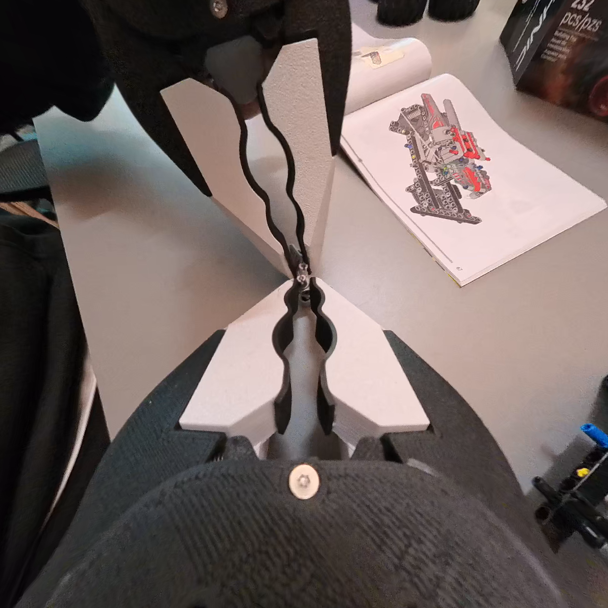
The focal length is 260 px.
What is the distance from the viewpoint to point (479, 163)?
0.677ft

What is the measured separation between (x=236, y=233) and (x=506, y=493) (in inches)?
7.95

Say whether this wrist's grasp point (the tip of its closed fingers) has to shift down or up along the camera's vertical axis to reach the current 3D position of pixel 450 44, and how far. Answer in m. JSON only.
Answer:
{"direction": "up", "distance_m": 0.266}

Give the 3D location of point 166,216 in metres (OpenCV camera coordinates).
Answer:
(-0.117, -0.074, 0.216)

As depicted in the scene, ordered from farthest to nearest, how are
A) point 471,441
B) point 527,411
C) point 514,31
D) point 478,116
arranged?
point 514,31, point 478,116, point 527,411, point 471,441

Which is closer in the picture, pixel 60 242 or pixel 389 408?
pixel 389 408

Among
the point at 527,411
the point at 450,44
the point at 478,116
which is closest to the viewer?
the point at 527,411

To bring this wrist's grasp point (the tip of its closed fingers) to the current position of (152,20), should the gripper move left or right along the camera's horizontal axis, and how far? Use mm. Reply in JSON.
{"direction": "left", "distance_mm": 51}

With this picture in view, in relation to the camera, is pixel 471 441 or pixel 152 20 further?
pixel 152 20

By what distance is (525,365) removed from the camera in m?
0.145

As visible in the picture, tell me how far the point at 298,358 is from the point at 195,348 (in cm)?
6.9

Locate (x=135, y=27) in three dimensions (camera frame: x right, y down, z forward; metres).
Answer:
(-0.058, -0.095, 0.088)

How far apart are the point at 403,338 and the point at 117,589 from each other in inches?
5.95

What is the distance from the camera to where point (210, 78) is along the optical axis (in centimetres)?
11.6

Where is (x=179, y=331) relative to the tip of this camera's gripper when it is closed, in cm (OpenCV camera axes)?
(-8.5, 3.3, 2.1)

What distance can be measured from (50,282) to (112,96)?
234mm

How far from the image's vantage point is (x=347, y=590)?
0.038 m

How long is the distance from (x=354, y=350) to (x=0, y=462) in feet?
0.796

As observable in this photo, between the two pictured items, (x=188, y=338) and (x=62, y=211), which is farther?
(x=62, y=211)

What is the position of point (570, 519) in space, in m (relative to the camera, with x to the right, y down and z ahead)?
(0.101, 0.082, 0.097)

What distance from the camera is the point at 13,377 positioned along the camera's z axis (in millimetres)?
177

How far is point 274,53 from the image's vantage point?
0.106m

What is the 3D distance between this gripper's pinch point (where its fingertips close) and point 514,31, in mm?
337

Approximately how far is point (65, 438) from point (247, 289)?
18.3cm

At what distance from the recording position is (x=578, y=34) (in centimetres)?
19.2

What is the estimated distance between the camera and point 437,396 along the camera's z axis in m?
0.071

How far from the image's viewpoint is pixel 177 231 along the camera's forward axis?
209 mm
